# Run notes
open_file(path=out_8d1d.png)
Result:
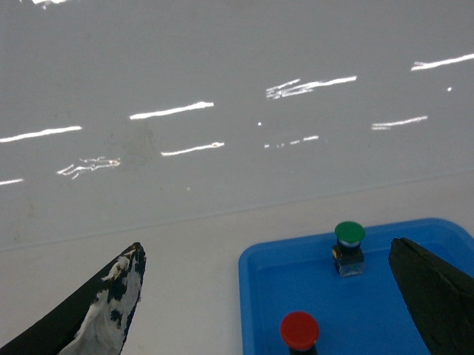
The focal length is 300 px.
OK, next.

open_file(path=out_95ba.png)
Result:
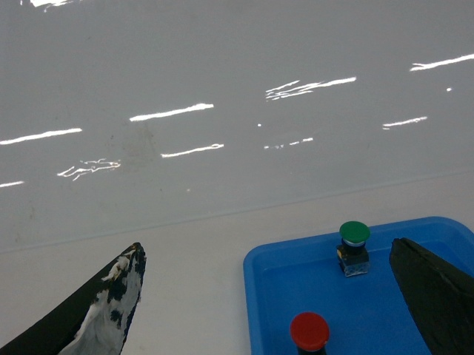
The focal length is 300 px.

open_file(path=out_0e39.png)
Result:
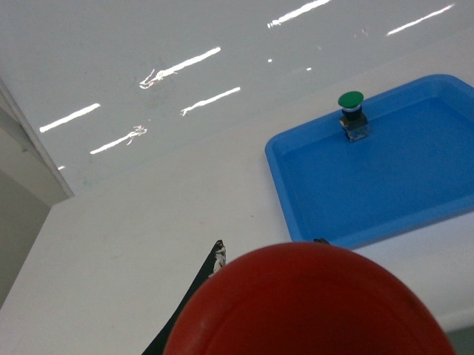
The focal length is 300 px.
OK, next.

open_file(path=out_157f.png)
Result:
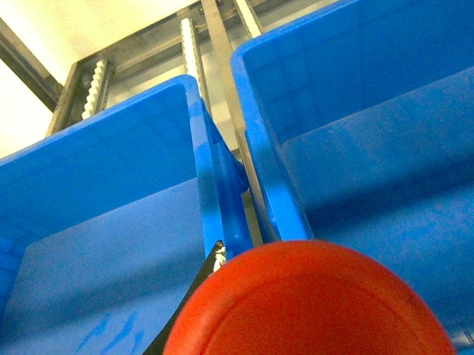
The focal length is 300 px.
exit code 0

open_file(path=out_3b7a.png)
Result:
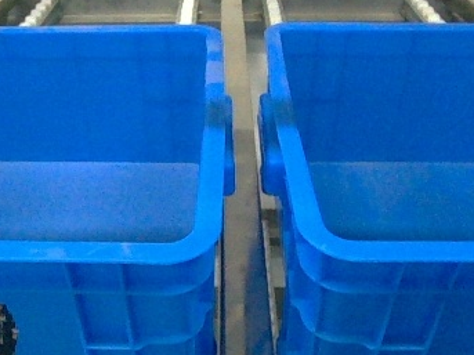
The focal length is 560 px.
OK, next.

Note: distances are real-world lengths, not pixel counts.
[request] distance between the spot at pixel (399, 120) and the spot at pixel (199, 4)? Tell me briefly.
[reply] approx 63.9 cm
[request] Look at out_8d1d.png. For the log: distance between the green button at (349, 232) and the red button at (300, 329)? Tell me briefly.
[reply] About 14.9 cm, straight-line.
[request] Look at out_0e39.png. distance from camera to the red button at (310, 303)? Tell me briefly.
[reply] That's 6.5 cm.
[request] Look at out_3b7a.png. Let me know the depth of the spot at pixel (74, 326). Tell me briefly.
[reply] The depth is 31.3 cm.
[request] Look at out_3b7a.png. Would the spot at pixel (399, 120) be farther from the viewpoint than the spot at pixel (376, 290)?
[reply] yep
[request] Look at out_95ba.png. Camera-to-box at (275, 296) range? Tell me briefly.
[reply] Its depth is about 41.2 cm.
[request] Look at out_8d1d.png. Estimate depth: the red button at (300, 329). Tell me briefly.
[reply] The depth is 29.4 cm.
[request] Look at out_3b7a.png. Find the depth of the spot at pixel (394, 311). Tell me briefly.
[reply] The depth is 31.0 cm.
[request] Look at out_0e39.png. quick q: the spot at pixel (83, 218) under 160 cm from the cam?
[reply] yep
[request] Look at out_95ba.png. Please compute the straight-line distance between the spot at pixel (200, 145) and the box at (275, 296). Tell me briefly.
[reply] It comes to 31.2 cm.
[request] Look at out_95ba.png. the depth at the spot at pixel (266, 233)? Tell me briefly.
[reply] 52.7 cm, roughly.
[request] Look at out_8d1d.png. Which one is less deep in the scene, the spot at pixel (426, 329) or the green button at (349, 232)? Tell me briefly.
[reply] I'd say the spot at pixel (426, 329).
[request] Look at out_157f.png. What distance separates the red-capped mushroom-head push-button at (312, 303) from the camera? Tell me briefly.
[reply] Roughly 5.8 cm.
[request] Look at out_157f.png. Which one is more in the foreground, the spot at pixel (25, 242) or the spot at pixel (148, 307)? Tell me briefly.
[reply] The spot at pixel (148, 307), it seems.
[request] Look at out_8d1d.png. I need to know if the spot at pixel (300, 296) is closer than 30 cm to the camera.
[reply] nope
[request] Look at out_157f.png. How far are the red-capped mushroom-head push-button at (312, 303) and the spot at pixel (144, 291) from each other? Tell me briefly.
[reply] About 37.9 cm apart.
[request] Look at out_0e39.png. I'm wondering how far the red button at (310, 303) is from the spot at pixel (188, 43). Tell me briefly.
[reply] Somewhere around 66.0 cm.
